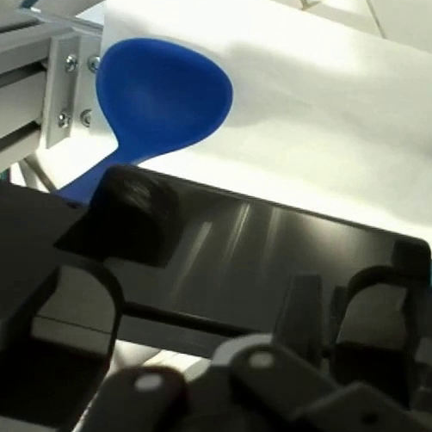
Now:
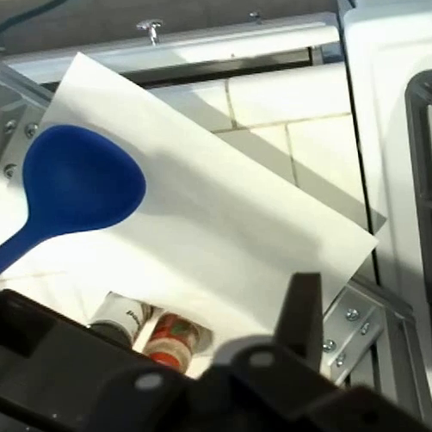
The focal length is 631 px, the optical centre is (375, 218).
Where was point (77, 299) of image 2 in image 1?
hidden
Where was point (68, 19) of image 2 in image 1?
hidden
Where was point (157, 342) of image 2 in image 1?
hidden
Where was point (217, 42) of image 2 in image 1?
out of view
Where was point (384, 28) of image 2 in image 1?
out of view
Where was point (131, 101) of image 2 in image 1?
out of view
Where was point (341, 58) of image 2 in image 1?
out of view
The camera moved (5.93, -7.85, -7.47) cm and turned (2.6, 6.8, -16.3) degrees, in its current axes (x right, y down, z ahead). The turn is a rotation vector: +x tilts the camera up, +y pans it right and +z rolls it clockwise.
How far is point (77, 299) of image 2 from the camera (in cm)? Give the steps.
Same point in image 1: hidden, so can't triangulate
Depth: about 61.2 cm
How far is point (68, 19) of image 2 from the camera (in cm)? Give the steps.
Same point in image 1: hidden, so can't triangulate
Depth: about 142.9 cm
